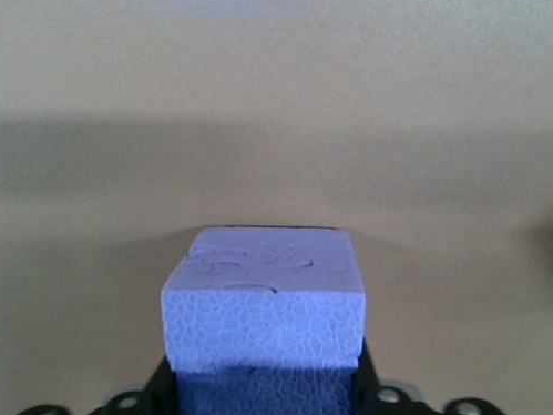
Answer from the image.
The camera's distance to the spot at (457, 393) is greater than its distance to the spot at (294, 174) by 4 centimeters.
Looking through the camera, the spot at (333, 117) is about 16 centimeters away.
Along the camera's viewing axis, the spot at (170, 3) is 15 centimeters out.
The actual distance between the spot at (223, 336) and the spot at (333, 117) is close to 9 centimeters.
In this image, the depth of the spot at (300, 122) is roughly 16 centimeters.
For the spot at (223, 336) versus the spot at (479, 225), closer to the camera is the spot at (223, 336).
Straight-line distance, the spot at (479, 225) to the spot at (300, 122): 9 centimeters.
